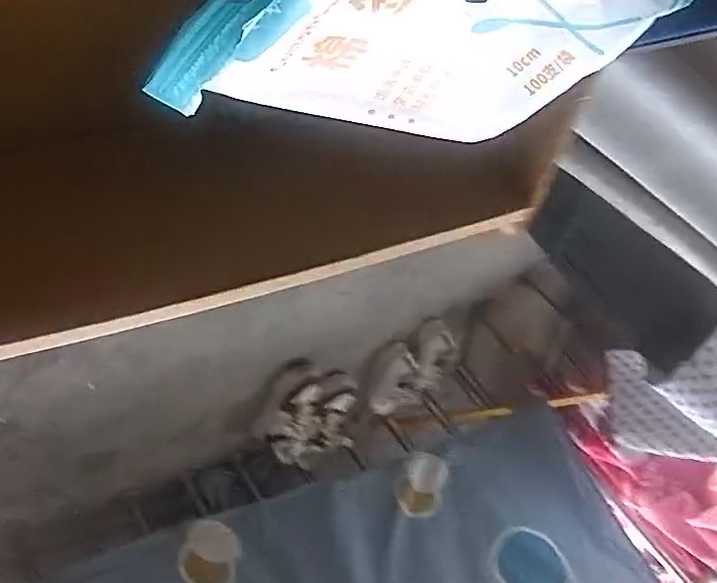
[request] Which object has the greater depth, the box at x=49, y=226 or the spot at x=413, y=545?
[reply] The spot at x=413, y=545.
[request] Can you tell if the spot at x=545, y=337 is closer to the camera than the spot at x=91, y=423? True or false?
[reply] False.
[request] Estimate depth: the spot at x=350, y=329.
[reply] 1.65 metres.
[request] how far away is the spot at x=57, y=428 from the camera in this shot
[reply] 1.32 metres.
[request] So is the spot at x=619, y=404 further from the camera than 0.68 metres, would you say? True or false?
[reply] True.
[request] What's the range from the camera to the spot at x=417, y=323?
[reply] 1.83 metres.
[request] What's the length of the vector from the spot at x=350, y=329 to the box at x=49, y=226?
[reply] 1.38 metres.
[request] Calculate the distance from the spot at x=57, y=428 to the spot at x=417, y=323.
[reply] 0.88 metres.
